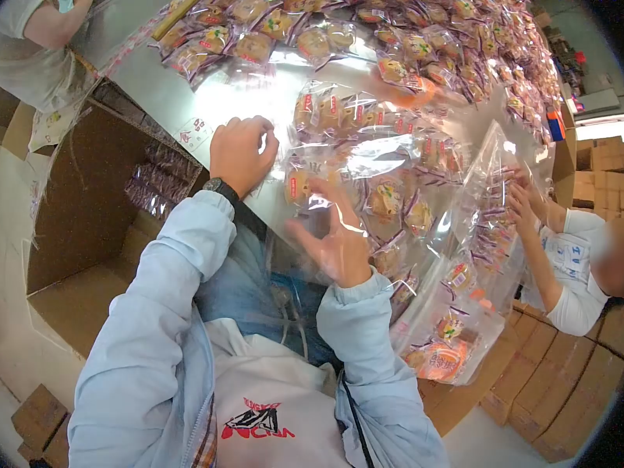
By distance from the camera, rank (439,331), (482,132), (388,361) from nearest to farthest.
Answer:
(388,361)
(439,331)
(482,132)

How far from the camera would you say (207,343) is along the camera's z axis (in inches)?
11.56

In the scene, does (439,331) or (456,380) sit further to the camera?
(456,380)

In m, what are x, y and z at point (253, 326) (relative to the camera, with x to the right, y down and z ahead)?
(-0.111, 0.181, 0.435)

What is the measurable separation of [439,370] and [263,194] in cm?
59.3

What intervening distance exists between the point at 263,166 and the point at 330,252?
154 mm

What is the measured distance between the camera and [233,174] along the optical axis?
313 millimetres

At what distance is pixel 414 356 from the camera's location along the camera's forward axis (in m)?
0.420

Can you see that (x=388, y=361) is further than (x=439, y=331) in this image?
No

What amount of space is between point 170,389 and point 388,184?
1.451 ft

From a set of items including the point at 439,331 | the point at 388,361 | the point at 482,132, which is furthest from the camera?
the point at 482,132

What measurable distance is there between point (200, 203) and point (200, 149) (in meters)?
0.131

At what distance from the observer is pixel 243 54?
290 mm

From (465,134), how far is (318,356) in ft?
2.043

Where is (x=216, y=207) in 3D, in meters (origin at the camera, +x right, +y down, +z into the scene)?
(-0.117, -0.033, 0.279)

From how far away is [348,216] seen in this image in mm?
386

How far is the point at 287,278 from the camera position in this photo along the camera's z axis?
500 millimetres

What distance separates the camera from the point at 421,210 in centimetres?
40.6

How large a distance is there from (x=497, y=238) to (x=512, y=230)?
0.754ft

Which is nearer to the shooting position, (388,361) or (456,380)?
(388,361)

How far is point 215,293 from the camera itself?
44.1cm

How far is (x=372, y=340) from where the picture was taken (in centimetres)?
31.9

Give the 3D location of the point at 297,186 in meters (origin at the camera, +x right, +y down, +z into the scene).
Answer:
(-0.020, -0.065, 0.324)
